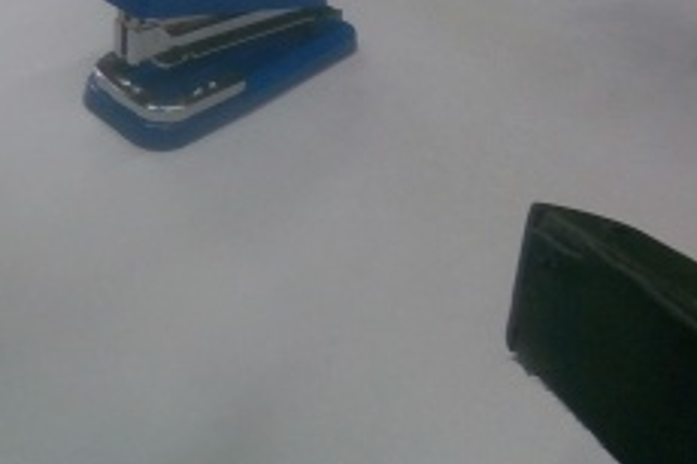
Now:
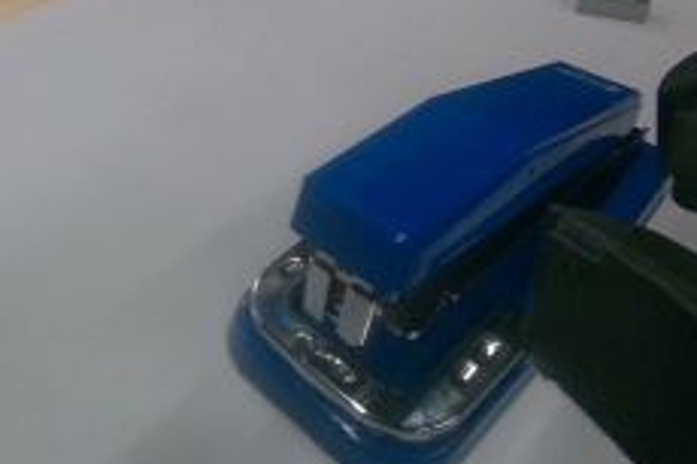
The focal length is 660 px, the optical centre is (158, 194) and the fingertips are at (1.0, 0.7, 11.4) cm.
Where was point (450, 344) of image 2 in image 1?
[191, 80]
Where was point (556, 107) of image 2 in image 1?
out of view
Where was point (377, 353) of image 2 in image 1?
[146, 74]
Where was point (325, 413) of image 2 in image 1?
[126, 117]
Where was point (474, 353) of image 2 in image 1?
[203, 85]
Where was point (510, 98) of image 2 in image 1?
out of view
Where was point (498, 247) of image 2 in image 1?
[226, 40]
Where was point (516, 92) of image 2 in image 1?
out of view
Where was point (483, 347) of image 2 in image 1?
[208, 83]
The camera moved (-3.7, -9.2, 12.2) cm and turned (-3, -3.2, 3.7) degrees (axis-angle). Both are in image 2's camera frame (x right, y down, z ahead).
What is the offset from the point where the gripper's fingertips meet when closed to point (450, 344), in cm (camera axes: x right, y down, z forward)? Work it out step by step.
In image 1: (191, 80)
Lens distortion: small
Without the rotation = (191, 80) rotated by (3, 3.2, -3.7) degrees = (220, 40)
Disparity in y = 40 - 344 = -304 px
Pixels from centre = 40 - 194 = -154 px
Depth = (focal length * move down - pixels from centre * move ahead) / disparity = (660 * (-9.2) - (-154) * 12.2) / (-304) = (-6072 - (-1878.8)) / (-304) = -4193.2 / (-304) = 13.8 cm
Right of the camera = (x - centre x) * depth / focal length = (450 - 158) * 13.8 / 660 = 6.1 cm
Down from the camera = (y - centre y) * depth / focal length = (344 - 194) * 13.8 / 660 = 3.1 cm
From the fingertips = (right, down, depth) - fingertips = (6.1, 3.1, 13.8) - (1.0, 0.7, 11.4) = (5.1, 2.4, 2.4) cm
Would the fingertips close on that exact spot? no
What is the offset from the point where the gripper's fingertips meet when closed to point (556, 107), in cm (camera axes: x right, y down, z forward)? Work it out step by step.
In image 1: out of view, so can't triangulate
Depth by eye ~ 14.5 cm
Right of the camera = (x - centre x) * depth / focal length = (556 - 158) * 14.5 / 660 = 8.7 cm
Down from the camera = (y - centre y) * depth / focal length = (107 - 194) * 14.5 / 660 = -1.9 cm
From the fingertips = (right, down, depth) - fingertips = (8.7, -1.9, 14.5) - (1.0, 0.7, 11.4) = (7.7, -2.6, 3.1) cm
Would the fingertips close on that exact spot? no
